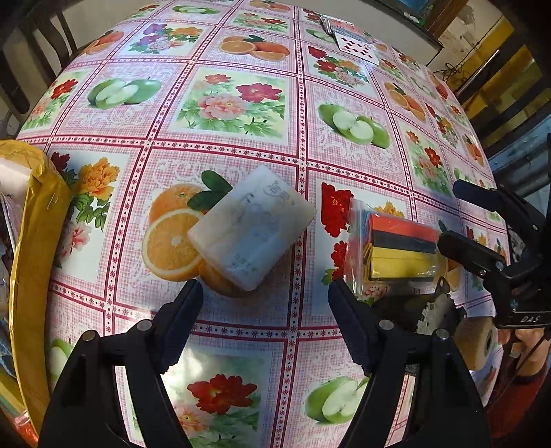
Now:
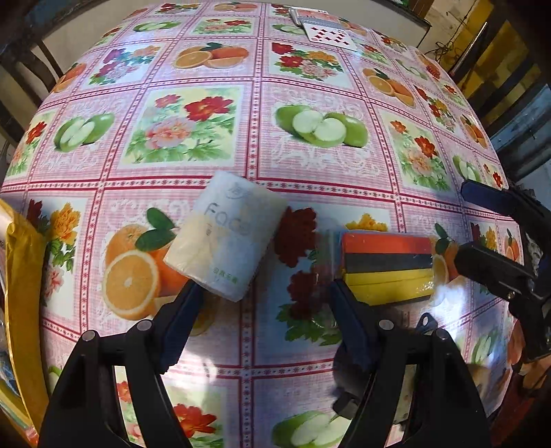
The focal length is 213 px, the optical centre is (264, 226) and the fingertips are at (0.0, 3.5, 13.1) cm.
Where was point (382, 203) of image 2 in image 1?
[400, 196]
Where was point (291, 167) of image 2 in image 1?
[334, 155]
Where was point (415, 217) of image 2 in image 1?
[424, 212]
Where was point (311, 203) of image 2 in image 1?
[349, 186]
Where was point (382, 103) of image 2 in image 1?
[400, 114]
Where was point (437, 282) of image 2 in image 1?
[440, 269]
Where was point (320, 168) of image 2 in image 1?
[355, 159]
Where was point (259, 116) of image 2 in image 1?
[305, 108]
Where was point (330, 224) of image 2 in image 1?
[362, 206]
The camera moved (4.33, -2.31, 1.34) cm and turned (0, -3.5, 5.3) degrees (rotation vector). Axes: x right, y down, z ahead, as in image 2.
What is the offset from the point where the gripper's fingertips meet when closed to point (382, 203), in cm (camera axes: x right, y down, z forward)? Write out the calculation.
Same point in image 1: (400, 196)
Lens distortion: too large to triangulate
Estimated depth ≈ 15.2 cm
Right of the camera ≈ 9.4 cm
Down from the camera ≈ -1.8 cm
From the fingertips = (right, down, depth) − fingertips = (9.4, -1.8, 15.2) − (0.0, 3.5, 13.1) = (9.4, -5.3, 2.1) cm
Between the fingers? no
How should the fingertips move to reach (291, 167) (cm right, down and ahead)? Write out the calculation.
Same point in image 1: (334, 155)
Lens distortion: too large to triangulate
Estimated depth ≈ 15.0 cm
Right of the camera = (x − centre x) × depth ÷ focal length = (291 − 264) × 15.0 ÷ 213 = 1.9 cm
Down from the camera = (y − centre y) × depth ÷ focal length = (167 − 226) × 15.0 ÷ 213 = -4.2 cm
From the fingertips = (right, down, depth) − fingertips = (1.9, -4.2, 15.0) − (0.0, 3.5, 13.1) = (1.9, -7.7, 1.9) cm
Between the fingers? no
